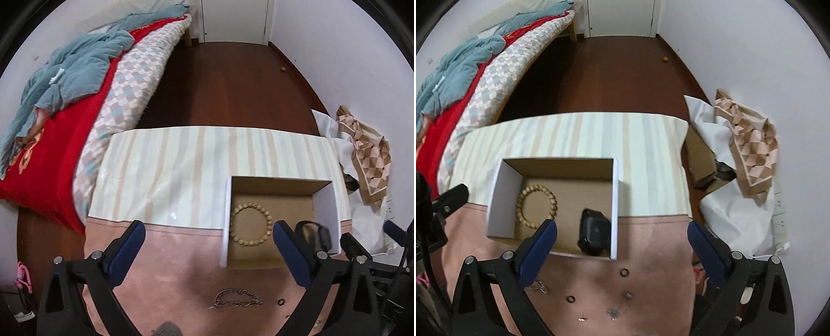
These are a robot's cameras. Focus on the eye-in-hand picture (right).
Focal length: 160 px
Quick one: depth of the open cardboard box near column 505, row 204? about 19.9 cm
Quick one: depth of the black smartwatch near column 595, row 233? about 16.8 cm
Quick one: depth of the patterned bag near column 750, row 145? about 48.1 cm
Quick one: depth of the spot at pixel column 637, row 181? about 26.1 cm
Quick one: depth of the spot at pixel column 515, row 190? about 22.9 cm
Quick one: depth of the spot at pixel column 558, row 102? about 92.8 cm
